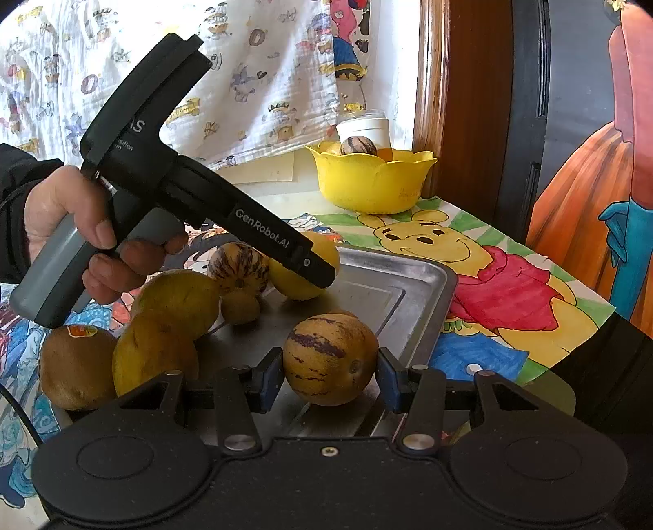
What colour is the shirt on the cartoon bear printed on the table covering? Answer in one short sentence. The bear's shirt is pinkish red.
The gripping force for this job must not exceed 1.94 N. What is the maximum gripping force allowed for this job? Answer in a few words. 1.94 N
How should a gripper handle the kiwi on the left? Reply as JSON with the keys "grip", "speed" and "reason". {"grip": "gentle, around the middle", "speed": "slow", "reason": "soft fruit can bruise if squeezed"}
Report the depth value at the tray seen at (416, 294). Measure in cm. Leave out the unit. 26.0
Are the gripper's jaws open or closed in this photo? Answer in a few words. Open
